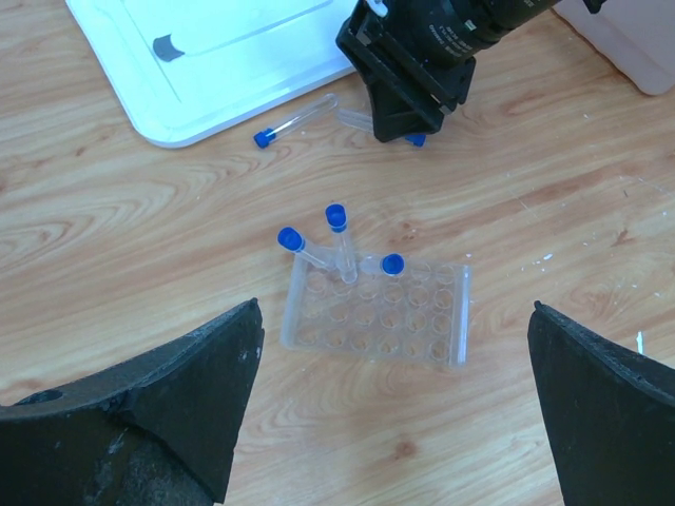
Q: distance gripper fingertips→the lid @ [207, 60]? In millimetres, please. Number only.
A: 380
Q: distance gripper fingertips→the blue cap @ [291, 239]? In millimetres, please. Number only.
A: 158
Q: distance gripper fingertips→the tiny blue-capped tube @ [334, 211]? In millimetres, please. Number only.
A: 163
